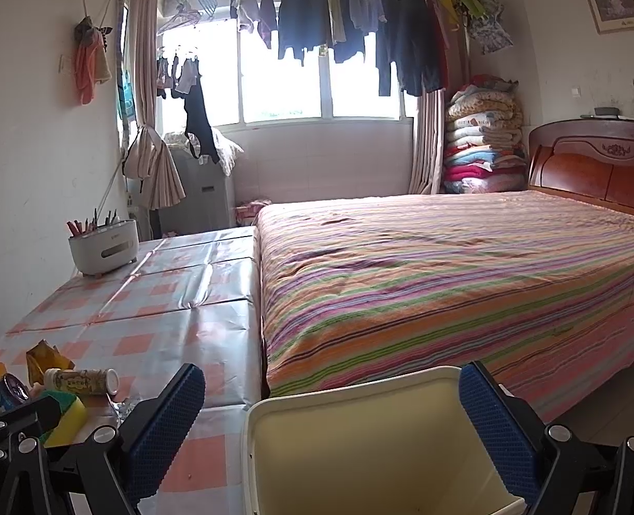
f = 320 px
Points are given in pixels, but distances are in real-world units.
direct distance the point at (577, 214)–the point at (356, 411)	159 centimetres
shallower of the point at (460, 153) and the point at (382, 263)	the point at (382, 263)
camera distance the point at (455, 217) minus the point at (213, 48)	-129 centimetres
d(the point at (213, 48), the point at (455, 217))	262 centimetres
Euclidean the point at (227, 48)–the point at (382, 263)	279 centimetres
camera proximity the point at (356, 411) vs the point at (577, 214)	the point at (356, 411)
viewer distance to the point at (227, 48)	237 centimetres
